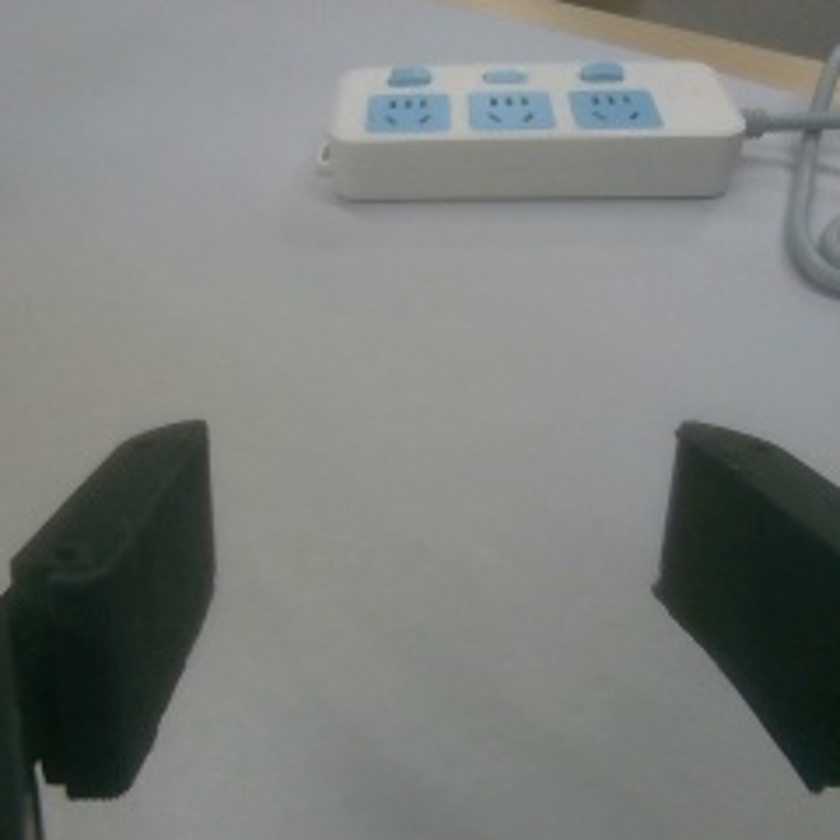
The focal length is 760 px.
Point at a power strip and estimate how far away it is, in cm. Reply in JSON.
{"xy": [603, 131], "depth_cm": 29.9}
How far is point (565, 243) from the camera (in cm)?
30.1
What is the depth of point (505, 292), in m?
0.282
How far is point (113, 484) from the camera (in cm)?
8.2
